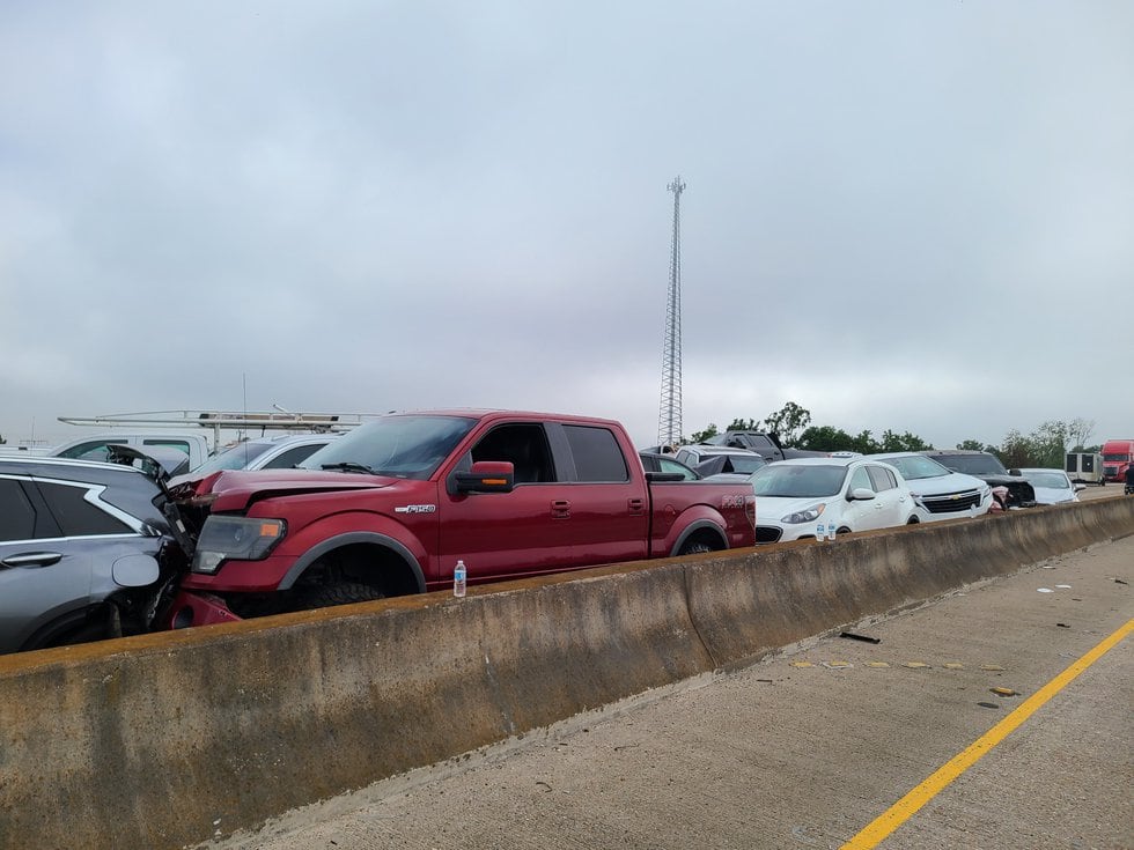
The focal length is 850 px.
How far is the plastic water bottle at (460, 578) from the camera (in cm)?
463.7
